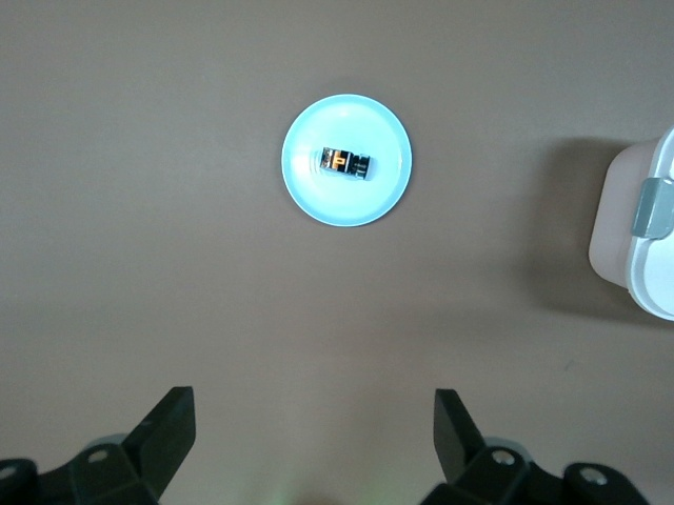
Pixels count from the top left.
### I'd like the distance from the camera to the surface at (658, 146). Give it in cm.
about 44.1 centimetres

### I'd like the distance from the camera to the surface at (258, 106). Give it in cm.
about 59.4 centimetres

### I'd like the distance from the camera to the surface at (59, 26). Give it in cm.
about 59.1 centimetres

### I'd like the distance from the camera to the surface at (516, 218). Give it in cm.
about 59.8 centimetres

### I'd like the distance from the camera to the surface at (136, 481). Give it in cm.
about 8.8 centimetres

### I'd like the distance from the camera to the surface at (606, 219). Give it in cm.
about 55.0 centimetres

